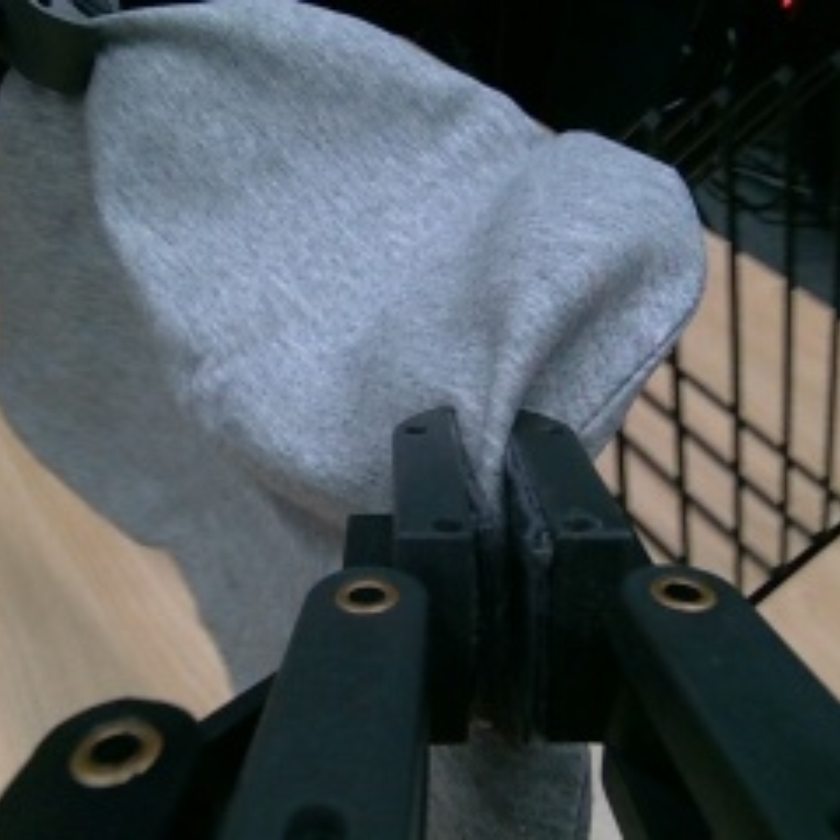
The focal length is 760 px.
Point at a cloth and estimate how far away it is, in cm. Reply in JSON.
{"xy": [320, 264], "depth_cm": 17.5}
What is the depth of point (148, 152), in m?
0.18
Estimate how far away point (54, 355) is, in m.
0.20
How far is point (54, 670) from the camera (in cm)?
27.9
